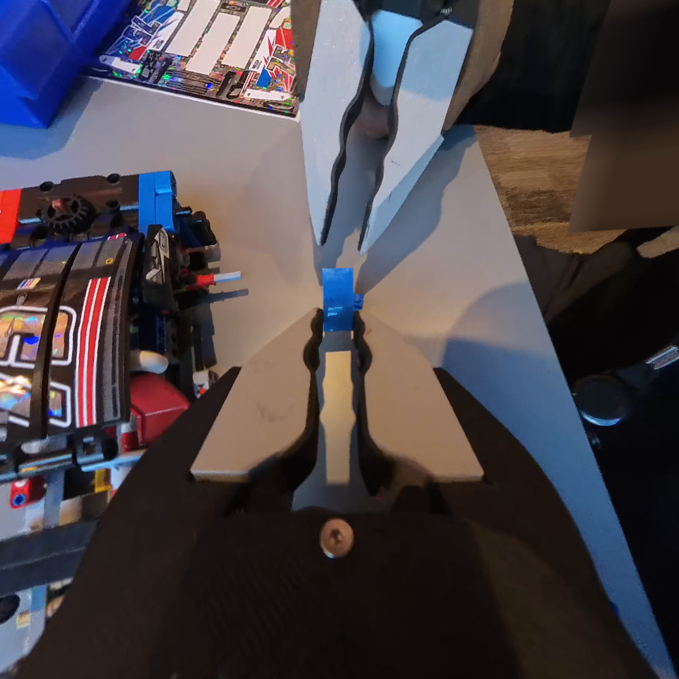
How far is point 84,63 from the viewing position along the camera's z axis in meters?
0.234

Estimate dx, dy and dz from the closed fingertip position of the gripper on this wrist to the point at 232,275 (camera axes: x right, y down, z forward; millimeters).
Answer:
(-62, -22, 14)

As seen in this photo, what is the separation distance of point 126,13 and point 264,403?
404 mm

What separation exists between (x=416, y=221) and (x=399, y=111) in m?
0.083

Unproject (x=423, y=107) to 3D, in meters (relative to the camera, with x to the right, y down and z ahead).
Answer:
(0.038, -0.106, 0.130)

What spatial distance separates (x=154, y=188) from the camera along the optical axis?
0.149 m

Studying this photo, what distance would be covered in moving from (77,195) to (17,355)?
85mm

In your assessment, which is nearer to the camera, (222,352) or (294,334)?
(294,334)

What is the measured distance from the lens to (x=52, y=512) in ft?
0.435

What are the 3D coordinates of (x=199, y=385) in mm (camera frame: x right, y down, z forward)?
(-73, 24, 149)

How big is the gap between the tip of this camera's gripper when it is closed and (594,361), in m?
0.198

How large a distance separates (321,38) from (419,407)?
0.162 m

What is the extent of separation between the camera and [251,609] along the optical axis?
42 mm

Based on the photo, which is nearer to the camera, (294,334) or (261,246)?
(294,334)

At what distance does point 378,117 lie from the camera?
0.611 feet

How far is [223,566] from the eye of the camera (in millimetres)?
46

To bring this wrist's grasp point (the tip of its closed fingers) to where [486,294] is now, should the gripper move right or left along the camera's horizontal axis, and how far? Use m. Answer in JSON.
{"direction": "right", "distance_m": 0.099}

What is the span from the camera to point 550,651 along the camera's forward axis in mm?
39

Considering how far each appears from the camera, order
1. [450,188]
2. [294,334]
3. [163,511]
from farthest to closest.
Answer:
[450,188] → [294,334] → [163,511]

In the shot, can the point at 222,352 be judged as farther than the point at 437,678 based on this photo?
Yes

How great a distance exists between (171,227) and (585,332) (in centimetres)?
30.2

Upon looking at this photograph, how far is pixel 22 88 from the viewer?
0.182 metres

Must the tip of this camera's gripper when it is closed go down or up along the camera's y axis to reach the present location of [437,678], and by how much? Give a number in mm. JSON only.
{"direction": "down", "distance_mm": 59}

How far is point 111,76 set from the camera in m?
0.237

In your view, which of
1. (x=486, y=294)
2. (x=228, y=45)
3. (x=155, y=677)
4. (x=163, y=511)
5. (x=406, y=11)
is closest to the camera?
(x=155, y=677)

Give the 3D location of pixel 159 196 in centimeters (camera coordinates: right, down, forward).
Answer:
(-9.3, -7.4, 14.7)

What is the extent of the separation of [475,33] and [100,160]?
0.824ft
